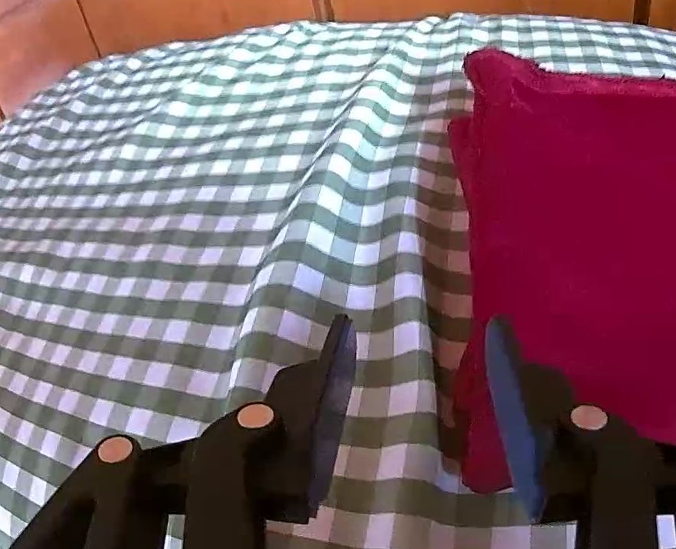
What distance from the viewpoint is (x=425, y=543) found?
15.5 cm

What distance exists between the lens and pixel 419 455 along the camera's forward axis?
0.579 feet

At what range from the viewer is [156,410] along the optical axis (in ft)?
0.733

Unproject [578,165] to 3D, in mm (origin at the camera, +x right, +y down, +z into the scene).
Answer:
(126, -56, 222)

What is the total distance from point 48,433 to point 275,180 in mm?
228

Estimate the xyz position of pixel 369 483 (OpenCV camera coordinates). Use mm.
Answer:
(10, 84, 176)

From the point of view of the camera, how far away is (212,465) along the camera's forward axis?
2.84 inches

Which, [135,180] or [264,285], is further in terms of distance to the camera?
[135,180]

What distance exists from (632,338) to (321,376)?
0.134 metres

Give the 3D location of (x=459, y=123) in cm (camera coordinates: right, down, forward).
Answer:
(7.8, -9.8, 29.0)

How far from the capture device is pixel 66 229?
0.351 m

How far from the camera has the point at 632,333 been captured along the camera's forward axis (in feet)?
0.528

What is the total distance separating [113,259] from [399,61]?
0.936 ft

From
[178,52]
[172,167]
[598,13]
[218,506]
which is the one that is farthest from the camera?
[178,52]

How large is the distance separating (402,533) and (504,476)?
0.143 feet

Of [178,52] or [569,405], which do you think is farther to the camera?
[178,52]

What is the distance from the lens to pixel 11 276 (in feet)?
1.063

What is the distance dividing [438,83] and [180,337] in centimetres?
27.6

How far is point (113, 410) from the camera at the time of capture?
228 mm

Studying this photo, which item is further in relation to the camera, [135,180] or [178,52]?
[178,52]

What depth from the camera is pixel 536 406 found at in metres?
0.081

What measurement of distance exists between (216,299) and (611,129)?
9.86 inches

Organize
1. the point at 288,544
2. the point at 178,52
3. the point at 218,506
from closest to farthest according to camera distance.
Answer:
the point at 218,506, the point at 288,544, the point at 178,52
